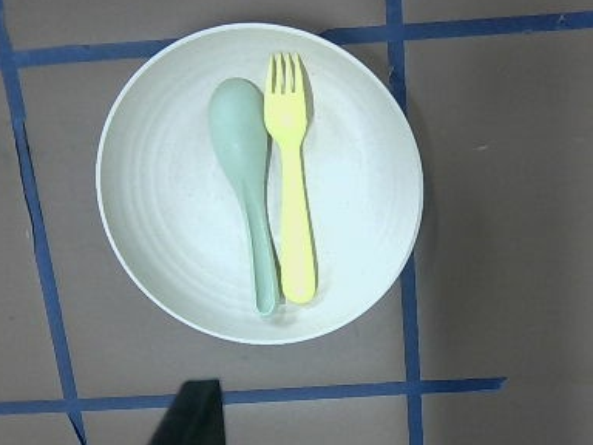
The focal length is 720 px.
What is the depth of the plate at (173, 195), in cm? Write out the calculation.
True size ≈ 19.7 cm
Opposite edges: (96, 184), (423, 184)
Size in pixels = 423 - 96 = 327 px
Depth = focal length × true size / size in pixels = 720 × 19.7 / 327 = 43.4 cm
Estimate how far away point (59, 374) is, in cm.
49.7
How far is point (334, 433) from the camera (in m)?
0.51
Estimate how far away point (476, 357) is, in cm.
49.0
